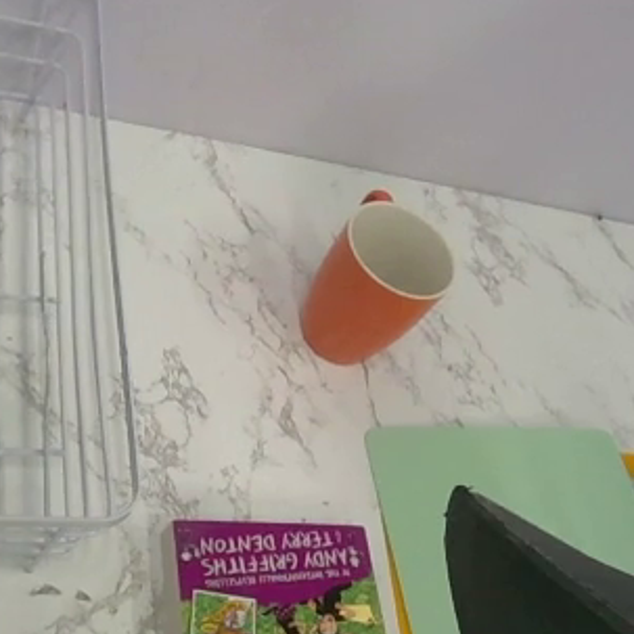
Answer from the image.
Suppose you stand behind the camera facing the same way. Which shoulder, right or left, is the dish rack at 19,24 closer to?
left
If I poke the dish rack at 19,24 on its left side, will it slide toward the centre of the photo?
yes
